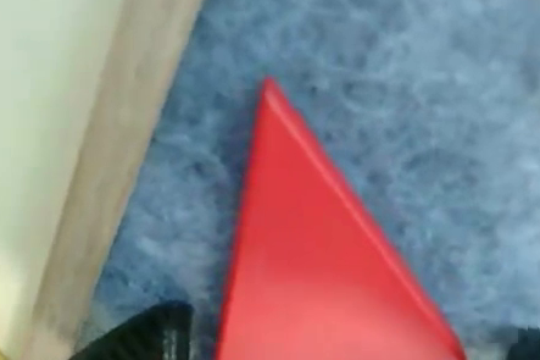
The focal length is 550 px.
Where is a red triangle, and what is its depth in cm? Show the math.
Location: (332, 331)
Endpoints: (230, 276), (440, 314)
Apparent span = sqrt((440 - 230)**2 + (314 - 276)**2) = 213 px
Real span ~ 4.0 cm
Depth = focal length * real span / apparent span = 550 * 4.0 / 213 = 10.3 cm
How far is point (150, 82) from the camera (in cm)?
8.0
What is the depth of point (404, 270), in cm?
9.8
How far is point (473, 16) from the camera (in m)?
0.081
